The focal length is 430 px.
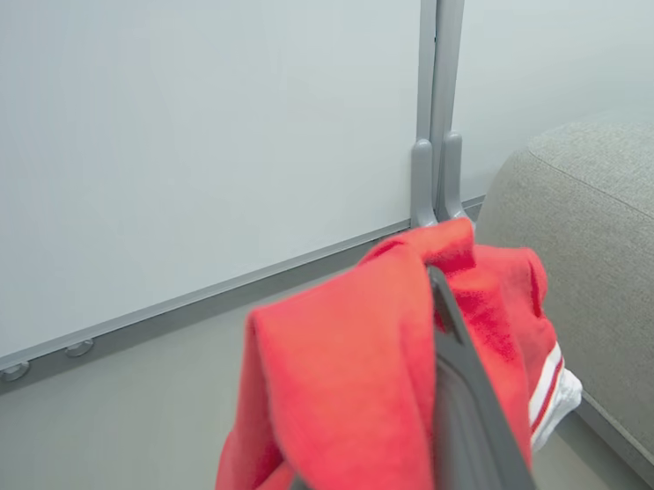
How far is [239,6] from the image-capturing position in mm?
529

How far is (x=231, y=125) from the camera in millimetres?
595

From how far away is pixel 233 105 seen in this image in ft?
1.918

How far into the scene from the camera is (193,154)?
1.956 feet

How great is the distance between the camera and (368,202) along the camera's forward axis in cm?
75.9

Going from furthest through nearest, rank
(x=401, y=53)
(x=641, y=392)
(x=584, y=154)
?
(x=401, y=53) → (x=584, y=154) → (x=641, y=392)

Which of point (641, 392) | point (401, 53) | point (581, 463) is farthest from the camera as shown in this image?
point (401, 53)

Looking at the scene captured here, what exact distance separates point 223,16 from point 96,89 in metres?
0.163

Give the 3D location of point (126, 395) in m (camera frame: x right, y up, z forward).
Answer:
(-0.282, -0.215, 0.655)

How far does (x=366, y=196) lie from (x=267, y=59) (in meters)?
0.275

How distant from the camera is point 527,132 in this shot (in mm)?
837

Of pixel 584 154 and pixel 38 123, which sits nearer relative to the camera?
pixel 584 154

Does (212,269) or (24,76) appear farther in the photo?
(212,269)

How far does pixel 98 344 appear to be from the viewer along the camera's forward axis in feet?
2.432

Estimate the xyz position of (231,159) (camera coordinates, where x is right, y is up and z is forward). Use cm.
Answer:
(-12.7, 11.6, 62.0)

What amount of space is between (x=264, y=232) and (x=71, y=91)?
0.299 m

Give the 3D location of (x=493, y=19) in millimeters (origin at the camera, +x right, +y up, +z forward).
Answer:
(268, 367, 671)

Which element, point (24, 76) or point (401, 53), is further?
point (401, 53)

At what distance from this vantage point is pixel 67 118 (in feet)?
1.707

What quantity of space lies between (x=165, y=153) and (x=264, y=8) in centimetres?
21.5

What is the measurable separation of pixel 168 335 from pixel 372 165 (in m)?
0.432

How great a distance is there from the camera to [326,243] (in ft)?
2.511

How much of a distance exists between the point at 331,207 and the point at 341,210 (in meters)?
0.021
